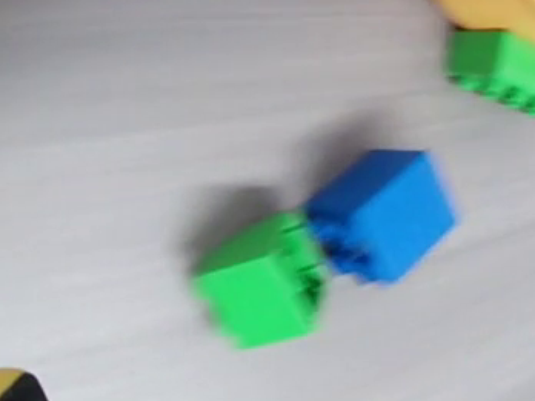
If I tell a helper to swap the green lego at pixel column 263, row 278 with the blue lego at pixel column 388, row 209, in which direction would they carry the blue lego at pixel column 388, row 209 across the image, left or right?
left
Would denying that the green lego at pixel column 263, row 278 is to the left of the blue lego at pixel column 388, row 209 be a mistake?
yes
